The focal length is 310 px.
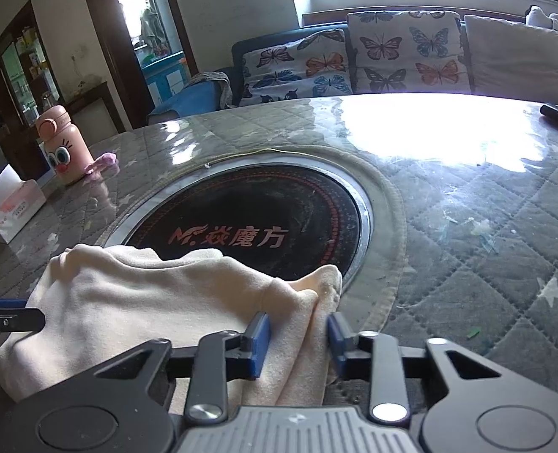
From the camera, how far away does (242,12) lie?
5.527 ft

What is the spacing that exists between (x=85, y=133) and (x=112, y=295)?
3.322 meters

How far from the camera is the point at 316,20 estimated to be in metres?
1.747

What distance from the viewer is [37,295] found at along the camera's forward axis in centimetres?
22.5

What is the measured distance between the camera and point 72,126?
1.598 feet

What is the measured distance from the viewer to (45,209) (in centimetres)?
46.1

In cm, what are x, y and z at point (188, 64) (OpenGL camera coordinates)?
(-68.0, 120.4, -203.1)

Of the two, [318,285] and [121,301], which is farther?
[121,301]

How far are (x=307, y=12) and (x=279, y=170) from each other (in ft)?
7.041

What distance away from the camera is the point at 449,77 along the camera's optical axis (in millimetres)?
1307

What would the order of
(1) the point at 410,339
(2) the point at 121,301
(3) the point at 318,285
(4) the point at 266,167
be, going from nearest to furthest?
(1) the point at 410,339 < (3) the point at 318,285 < (2) the point at 121,301 < (4) the point at 266,167

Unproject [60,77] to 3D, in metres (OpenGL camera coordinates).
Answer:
(-2.236, 1.543, -2.337)

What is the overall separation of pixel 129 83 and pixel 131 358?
295.4 centimetres

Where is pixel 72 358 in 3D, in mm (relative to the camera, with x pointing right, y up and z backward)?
(-135, -82, -157)

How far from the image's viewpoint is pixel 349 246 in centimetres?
22.2

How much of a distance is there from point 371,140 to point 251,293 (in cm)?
24.4

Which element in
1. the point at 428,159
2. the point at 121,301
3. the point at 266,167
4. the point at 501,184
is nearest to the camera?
the point at 121,301

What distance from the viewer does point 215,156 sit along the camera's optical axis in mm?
399

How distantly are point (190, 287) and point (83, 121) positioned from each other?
10.761ft

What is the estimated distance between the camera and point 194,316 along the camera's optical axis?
0.181 m

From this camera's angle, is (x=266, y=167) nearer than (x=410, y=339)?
No

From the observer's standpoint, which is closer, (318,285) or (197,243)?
(318,285)

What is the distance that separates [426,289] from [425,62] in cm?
159.2
